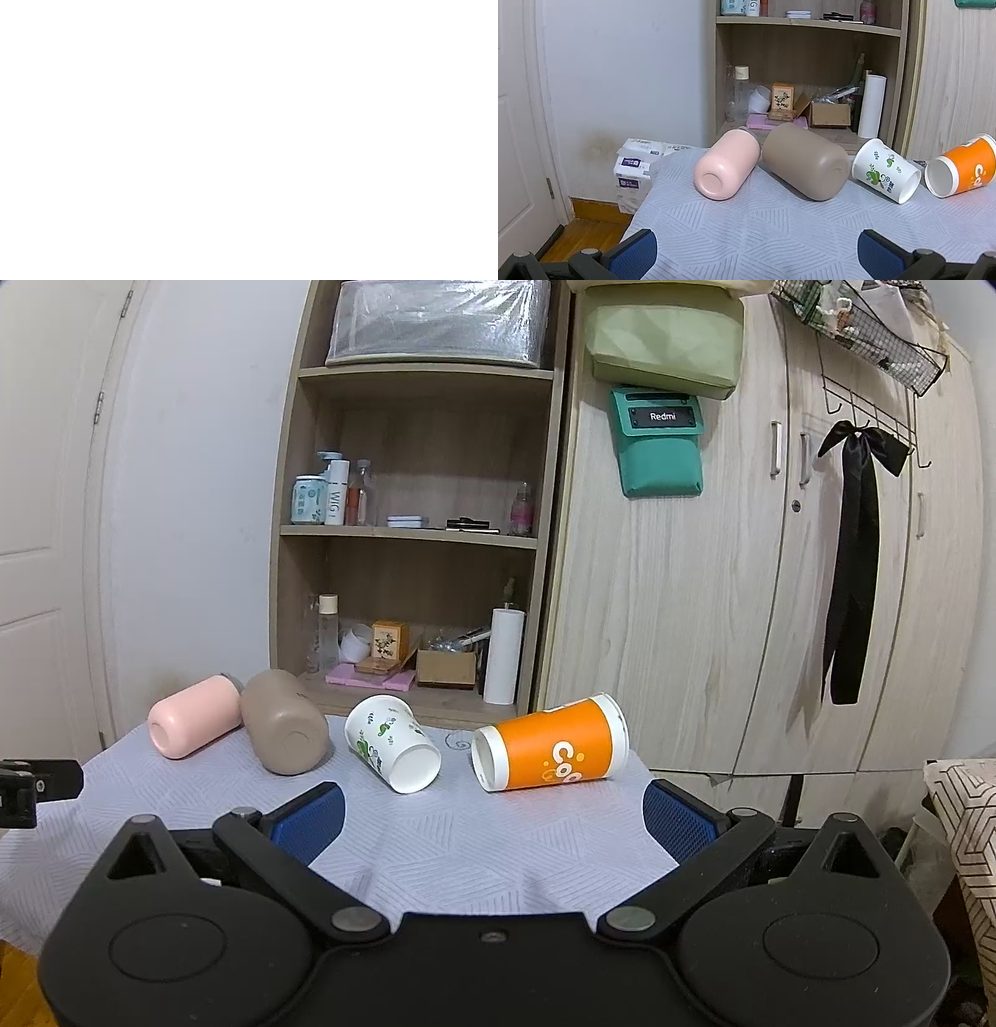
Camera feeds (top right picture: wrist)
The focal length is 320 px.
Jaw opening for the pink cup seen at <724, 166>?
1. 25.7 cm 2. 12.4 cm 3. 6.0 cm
3.

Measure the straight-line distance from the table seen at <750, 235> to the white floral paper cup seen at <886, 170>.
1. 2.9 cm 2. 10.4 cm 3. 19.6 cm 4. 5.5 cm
3.

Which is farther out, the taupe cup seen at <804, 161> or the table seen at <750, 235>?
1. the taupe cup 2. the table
1.

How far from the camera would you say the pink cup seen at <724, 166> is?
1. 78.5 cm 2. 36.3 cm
2.

